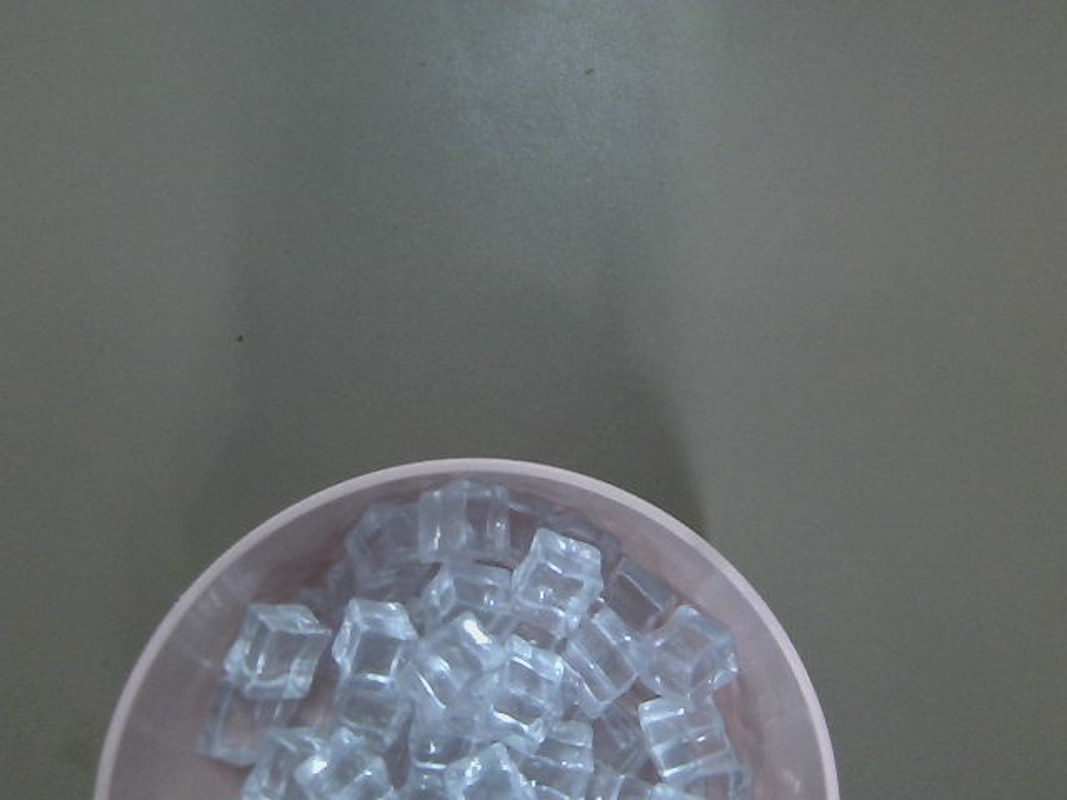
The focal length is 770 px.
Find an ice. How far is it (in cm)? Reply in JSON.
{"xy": [272, 659], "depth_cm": 24.5}
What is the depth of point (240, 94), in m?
0.306
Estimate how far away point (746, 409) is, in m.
0.310
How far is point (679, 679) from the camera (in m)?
0.246
